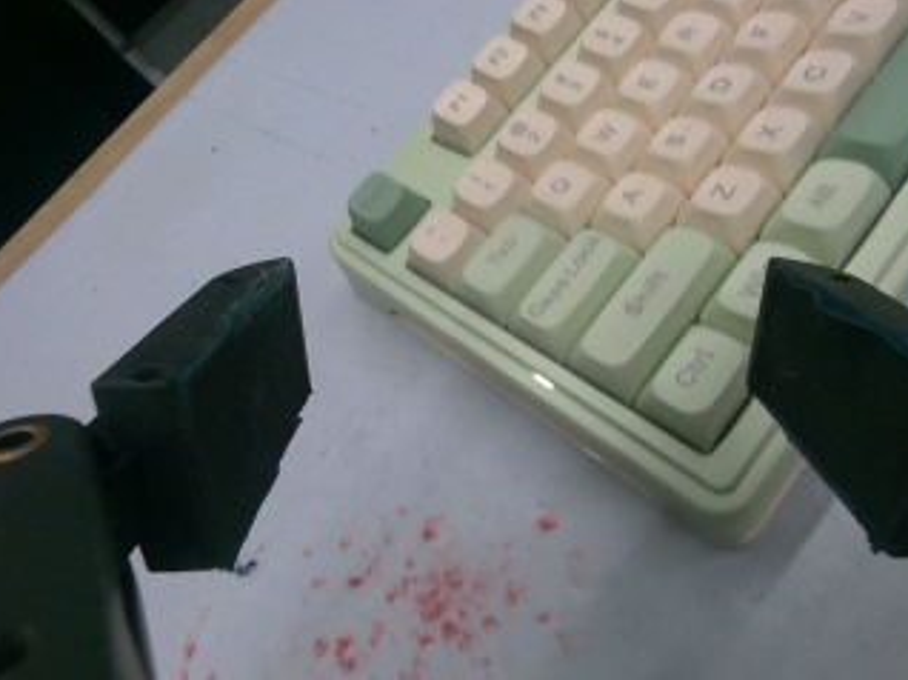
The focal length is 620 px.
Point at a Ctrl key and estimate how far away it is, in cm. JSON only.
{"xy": [695, 395], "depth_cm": 12.0}
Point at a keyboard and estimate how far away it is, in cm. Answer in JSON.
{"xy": [672, 138], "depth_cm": 15.2}
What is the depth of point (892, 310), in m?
0.08
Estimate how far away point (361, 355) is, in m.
0.20
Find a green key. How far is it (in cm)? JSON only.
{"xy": [389, 207], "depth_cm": 17.3}
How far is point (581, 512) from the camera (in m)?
0.15
